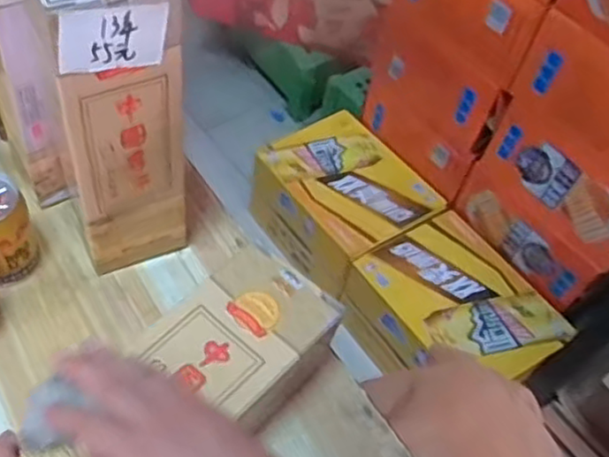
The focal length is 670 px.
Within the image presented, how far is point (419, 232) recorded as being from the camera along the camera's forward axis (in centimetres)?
113.5

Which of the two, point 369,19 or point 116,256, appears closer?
point 116,256

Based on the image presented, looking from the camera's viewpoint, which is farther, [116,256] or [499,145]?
[499,145]

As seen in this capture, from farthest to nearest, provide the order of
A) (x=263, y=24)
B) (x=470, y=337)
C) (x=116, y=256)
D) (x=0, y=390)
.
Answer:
1. (x=263, y=24)
2. (x=470, y=337)
3. (x=116, y=256)
4. (x=0, y=390)

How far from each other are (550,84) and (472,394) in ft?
1.544

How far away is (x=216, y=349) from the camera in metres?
0.472

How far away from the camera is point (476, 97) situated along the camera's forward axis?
1.053m

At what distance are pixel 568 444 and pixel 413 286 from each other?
328mm

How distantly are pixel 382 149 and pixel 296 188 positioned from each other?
0.602 feet

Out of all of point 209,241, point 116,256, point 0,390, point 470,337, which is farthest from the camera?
point 470,337

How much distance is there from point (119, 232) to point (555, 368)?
2.701 feet

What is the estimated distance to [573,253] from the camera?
1034 mm

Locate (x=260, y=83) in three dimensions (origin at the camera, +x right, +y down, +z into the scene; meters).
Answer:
(-0.112, -0.333, 1.557)

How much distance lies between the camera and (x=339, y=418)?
0.551 meters

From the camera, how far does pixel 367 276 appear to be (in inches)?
43.08

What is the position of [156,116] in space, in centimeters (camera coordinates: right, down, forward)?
(-11.0, -8.3, 48.2)

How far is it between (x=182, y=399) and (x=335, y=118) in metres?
0.900

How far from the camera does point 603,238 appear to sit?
3.235ft

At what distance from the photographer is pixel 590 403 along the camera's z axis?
1.095 meters

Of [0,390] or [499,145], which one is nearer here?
[0,390]

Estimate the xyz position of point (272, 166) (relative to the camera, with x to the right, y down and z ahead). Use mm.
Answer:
(-64, -109, 1197)

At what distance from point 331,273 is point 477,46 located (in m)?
0.415

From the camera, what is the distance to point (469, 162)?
1.123 meters
